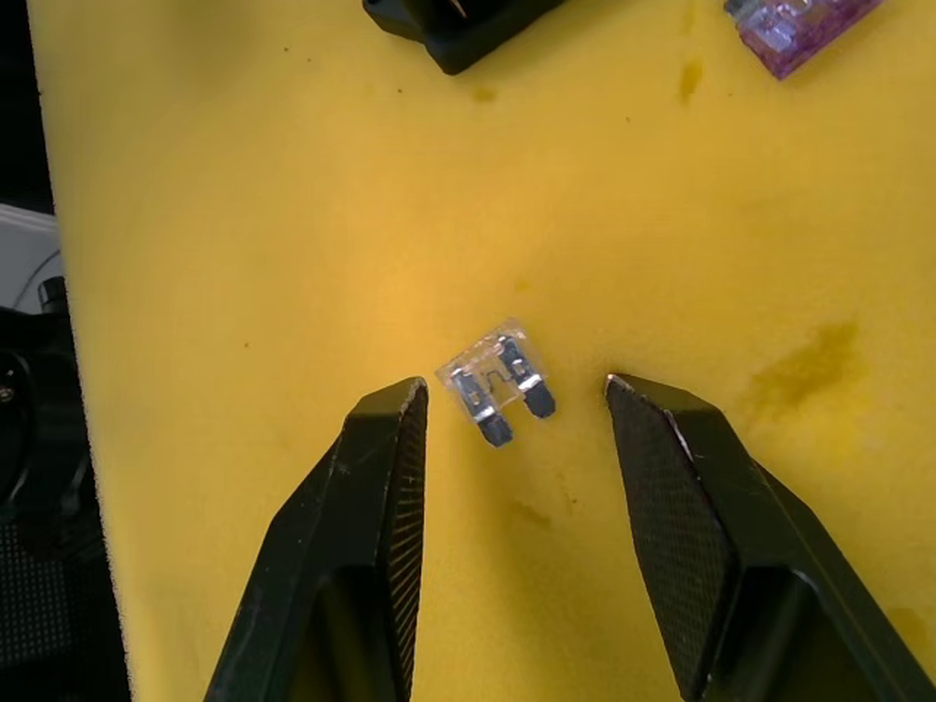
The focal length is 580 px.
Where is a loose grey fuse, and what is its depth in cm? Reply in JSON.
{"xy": [500, 386], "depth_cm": 10.7}
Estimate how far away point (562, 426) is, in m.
0.103
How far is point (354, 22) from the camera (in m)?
0.140
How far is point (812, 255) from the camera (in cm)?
8.9
